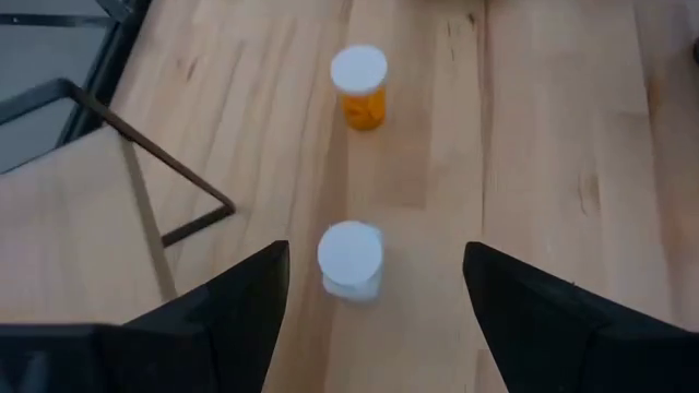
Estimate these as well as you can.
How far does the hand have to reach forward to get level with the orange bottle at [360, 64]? approximately 7.8 inches
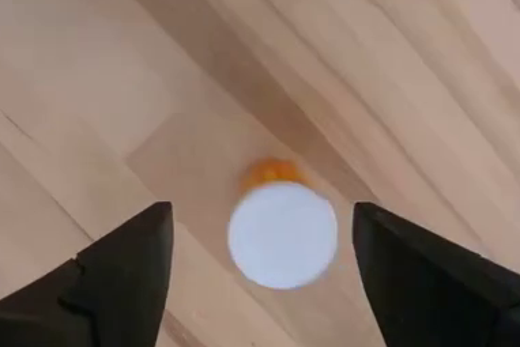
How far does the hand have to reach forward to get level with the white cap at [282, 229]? approximately 2.3 inches
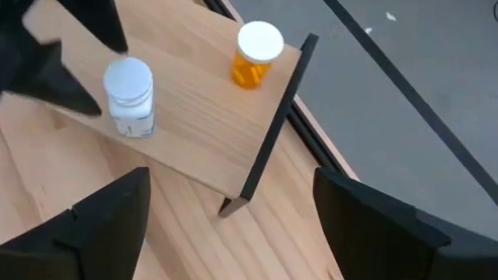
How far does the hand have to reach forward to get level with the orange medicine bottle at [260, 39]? approximately 9.0 inches
